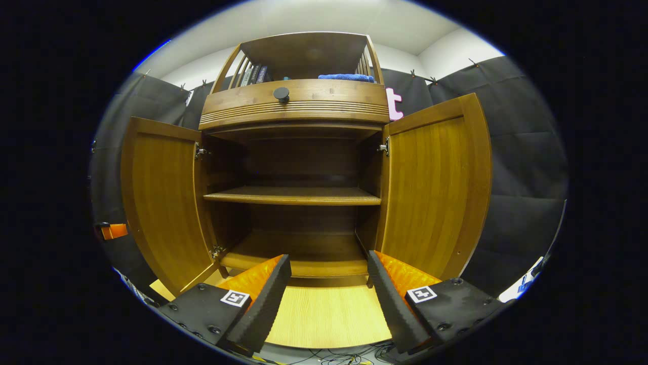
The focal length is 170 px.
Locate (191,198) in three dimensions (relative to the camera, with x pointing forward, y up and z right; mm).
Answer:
(352, -40, -387)

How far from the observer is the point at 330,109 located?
372 mm

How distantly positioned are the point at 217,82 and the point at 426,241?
2.628 ft

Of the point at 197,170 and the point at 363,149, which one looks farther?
the point at 363,149

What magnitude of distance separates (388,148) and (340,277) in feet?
1.566

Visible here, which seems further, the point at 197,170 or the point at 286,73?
the point at 286,73

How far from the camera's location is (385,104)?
0.379 metres

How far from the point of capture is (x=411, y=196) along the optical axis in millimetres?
302

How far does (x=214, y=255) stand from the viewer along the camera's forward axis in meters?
0.421

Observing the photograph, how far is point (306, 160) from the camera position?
72.3 centimetres

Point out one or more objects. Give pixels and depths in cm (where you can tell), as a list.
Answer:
- pale wooden tabletop (324, 314)
- blue cloth (347, 77): 40.0 cm
- shoe cabinet (296, 102): 36.9 cm

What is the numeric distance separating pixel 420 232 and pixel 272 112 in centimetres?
46.7

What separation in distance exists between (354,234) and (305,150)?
1.740 feet

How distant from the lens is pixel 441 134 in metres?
0.199

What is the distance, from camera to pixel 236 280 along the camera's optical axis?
0.089m

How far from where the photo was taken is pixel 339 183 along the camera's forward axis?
0.734 m

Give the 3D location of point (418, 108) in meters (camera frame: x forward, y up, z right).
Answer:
(0.914, 0.645, 0.689)

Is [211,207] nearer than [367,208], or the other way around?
[211,207]
